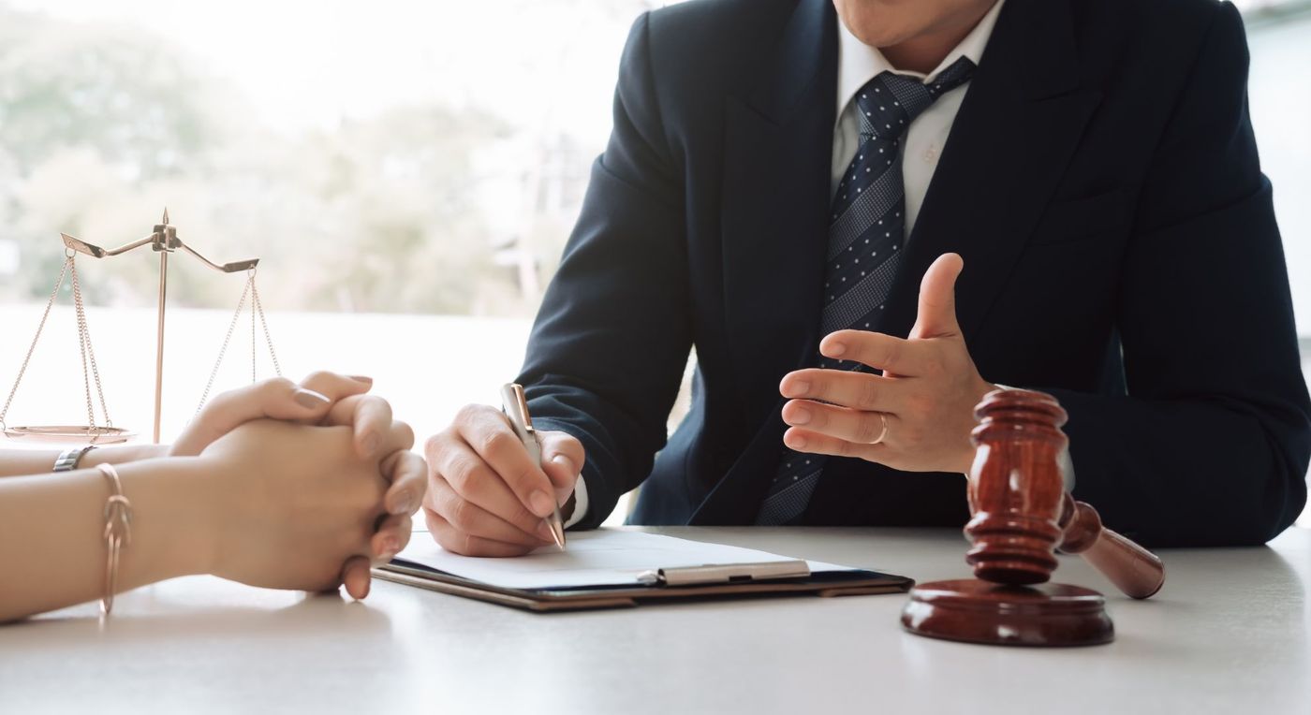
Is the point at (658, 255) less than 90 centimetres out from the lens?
no
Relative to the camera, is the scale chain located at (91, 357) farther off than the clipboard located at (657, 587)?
yes
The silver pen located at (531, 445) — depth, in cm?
128.6 centimetres
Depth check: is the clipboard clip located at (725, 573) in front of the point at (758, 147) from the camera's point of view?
yes
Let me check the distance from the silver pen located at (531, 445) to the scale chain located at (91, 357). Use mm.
290 millimetres
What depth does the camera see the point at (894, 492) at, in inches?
63.2 inches
